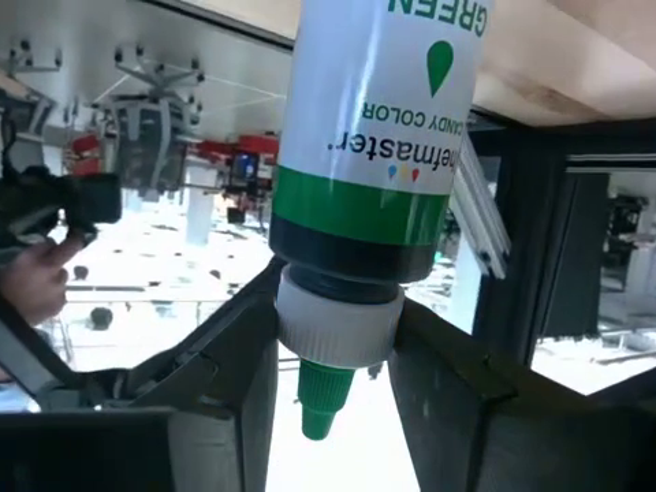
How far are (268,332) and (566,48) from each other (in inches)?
6.62

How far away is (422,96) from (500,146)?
0.259m

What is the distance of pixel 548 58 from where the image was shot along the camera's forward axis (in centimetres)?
18.9

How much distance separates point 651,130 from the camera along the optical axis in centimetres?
25.6

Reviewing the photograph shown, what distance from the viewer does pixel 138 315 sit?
236.1 cm

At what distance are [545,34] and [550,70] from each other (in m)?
0.040

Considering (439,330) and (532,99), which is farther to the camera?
(532,99)

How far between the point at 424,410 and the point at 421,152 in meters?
0.048

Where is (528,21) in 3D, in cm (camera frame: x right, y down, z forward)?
(7.0, -7.9, 16.0)

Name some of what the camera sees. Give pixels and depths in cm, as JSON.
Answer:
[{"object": "white collar", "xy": [334, 321], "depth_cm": 8.9}, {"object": "green bottle", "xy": [376, 125], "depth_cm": 8.1}]

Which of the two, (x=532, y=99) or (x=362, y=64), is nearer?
(x=362, y=64)

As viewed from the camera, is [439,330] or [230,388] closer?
[230,388]

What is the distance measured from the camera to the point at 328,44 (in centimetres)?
8.1

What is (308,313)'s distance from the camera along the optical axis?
0.090 m

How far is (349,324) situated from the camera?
0.089m

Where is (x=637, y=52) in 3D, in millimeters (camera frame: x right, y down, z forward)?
(117, -73, 175)

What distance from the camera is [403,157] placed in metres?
0.083

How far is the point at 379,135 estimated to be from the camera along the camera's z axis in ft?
0.266
